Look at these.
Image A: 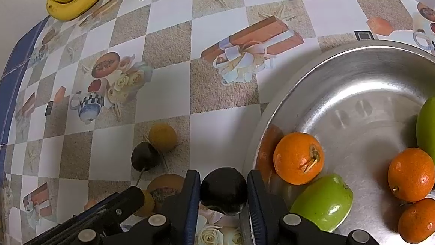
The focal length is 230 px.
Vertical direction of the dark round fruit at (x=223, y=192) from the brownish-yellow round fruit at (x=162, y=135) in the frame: down
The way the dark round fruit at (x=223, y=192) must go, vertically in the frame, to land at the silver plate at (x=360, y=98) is up.
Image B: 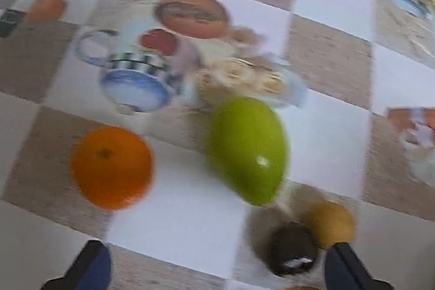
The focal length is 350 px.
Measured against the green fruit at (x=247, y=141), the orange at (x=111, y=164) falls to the left in the image.
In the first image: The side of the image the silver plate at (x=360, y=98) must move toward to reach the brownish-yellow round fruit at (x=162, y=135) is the left.
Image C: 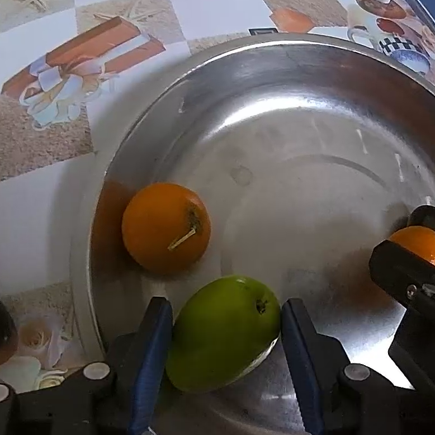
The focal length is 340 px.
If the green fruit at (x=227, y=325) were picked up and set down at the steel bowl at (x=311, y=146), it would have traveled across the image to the right.
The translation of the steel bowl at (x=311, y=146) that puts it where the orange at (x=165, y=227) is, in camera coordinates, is 6.9cm left, 4.2cm down and 5.1cm back.
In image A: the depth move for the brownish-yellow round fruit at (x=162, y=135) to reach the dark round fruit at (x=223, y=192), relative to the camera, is closer
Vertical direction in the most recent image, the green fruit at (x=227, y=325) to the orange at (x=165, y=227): up.
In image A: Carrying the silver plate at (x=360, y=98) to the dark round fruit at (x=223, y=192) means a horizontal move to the left in the frame.
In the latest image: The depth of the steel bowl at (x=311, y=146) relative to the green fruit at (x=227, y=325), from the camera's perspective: farther.
